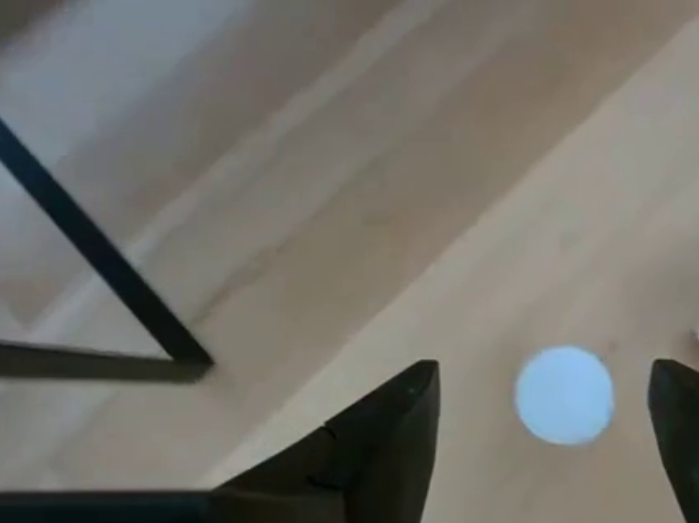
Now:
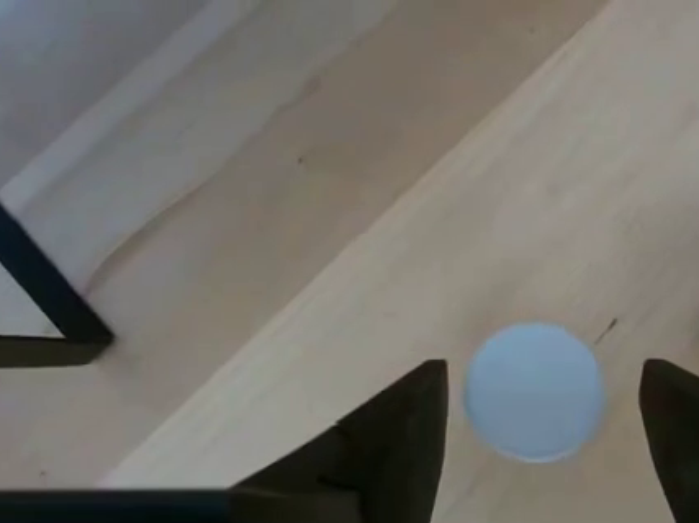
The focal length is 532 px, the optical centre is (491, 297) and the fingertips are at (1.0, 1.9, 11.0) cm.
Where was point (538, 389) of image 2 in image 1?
[569, 392]
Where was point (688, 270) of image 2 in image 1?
[671, 305]
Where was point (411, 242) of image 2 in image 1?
[456, 285]
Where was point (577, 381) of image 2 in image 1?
[594, 390]
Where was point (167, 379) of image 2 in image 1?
[258, 395]
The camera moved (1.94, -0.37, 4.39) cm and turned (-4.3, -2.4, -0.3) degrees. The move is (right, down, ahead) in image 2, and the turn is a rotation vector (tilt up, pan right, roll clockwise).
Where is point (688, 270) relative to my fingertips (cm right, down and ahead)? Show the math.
In image 1: (671, 305)
Lens distortion: small
Without the rotation = (671, 305) rotated by (4.3, 2.4, 0.3) degrees = (697, 266)
Shift in x = 697 - 688 = 9 px, too small to triangulate
Depth ~ 15.8 cm
Right of the camera = (x - centre x) * depth / focal length = (688 - 491) * 15.8 / 532 = 5.9 cm
Down from the camera = (y - centre y) * depth / focal length = (270 - 297) * 15.8 / 532 = -0.8 cm
From the fingertips = (right, down, depth) - fingertips = (5.9, -0.8, 15.8) - (1.0, 1.9, 11.0) = (4.9, -2.7, 4.8) cm
Between the fingers? no
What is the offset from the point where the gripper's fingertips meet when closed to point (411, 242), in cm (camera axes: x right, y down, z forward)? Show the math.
In image 1: (456, 285)
Lens distortion: small
Without the rotation = (456, 285) rotated by (4.3, 2.4, 0.3) degrees = (478, 245)
Shift in x = 478 - 411 = 67 px
Pixels from centre = 478 - 491 = -13 px
Depth = (focal length * move right - pixels from centre * move ahead) / shift = (532 * 1.94 - (-13) * 4.39) / 67 = (1032.08 - (-57.07)) / 67 = 1089.15 / 67 = 16.3 cm
Right of the camera = (x - centre x) * depth / focal length = (411 - 491) * 16.3 / 532 = -2.5 cm
Down from the camera = (y - centre y) * depth / focal length = (242 - 297) * 16.3 / 532 = -1.7 cm
From the fingertips = (right, down, depth) - fingertips = (-2.5, -1.7, 16.3) - (1.0, 1.9, 11.0) = (-3.5, -3.6, 5.3) cm
Between the fingers? no
